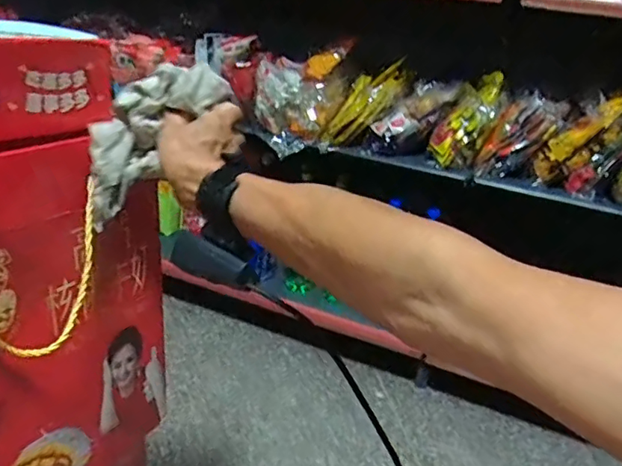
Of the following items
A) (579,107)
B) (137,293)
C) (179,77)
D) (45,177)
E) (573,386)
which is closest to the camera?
(573,386)

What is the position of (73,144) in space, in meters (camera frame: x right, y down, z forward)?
(-0.209, -0.078, 0.483)

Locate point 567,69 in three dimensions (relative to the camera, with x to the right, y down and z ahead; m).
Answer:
(0.569, -0.362, 1.216)

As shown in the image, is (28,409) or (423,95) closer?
(28,409)

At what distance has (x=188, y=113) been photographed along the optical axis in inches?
20.47

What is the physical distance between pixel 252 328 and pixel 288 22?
85.9 cm

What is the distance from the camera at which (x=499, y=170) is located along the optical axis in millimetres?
1237

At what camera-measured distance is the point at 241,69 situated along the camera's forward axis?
1388mm

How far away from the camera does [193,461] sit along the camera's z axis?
1149 mm

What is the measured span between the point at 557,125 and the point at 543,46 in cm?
17.7

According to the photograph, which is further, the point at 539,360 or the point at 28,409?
the point at 28,409

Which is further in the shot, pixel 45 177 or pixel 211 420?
pixel 211 420

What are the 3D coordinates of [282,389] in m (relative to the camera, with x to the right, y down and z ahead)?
(-0.071, 0.389, 1.363)

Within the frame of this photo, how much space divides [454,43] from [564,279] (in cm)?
115.9

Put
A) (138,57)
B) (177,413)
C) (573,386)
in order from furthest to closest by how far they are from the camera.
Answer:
(138,57)
(177,413)
(573,386)

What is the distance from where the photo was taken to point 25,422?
0.510m

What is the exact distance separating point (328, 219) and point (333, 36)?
3.950 ft

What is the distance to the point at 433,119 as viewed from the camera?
130.6 cm

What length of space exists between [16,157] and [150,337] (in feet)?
0.906

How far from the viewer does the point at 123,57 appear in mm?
1556

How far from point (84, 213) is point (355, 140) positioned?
0.946m

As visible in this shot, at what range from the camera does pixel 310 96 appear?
1338 millimetres

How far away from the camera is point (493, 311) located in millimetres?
253
